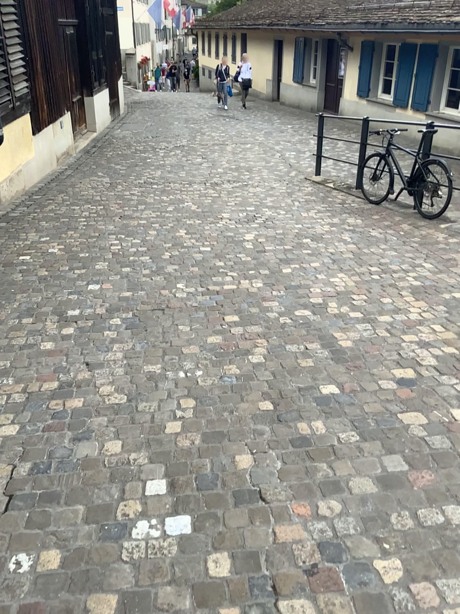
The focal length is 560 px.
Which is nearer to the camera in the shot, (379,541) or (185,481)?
(379,541)

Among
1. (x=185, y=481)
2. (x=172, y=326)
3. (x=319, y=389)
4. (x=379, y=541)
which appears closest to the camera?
(x=379, y=541)

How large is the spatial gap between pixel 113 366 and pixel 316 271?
198 centimetres

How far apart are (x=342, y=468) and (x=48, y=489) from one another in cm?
113

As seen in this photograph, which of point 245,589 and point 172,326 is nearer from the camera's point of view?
point 245,589

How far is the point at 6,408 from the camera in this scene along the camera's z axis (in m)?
2.69

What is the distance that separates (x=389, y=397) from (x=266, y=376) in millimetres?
631

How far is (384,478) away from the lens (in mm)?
2133

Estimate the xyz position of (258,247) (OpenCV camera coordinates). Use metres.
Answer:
(0.25, -0.52, 4.93)

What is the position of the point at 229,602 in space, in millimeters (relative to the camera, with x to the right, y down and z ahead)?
(-1, 861, 1643)

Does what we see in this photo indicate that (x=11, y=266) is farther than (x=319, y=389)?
Yes

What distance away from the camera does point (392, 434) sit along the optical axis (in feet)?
7.90

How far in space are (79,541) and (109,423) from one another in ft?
2.35

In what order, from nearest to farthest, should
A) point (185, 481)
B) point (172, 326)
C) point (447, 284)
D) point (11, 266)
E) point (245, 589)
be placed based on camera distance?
point (245, 589) < point (185, 481) < point (172, 326) < point (447, 284) < point (11, 266)

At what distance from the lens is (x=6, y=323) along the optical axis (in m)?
3.62

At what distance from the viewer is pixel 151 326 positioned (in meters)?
3.56

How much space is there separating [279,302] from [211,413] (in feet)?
4.69

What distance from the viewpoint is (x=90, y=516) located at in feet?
6.52

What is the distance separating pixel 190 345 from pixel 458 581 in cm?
196

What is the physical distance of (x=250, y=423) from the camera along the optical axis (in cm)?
252

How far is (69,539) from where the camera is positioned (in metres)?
1.88

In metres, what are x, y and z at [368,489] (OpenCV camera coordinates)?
(0.51, 0.67, 2.08)

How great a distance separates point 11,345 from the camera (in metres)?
3.34
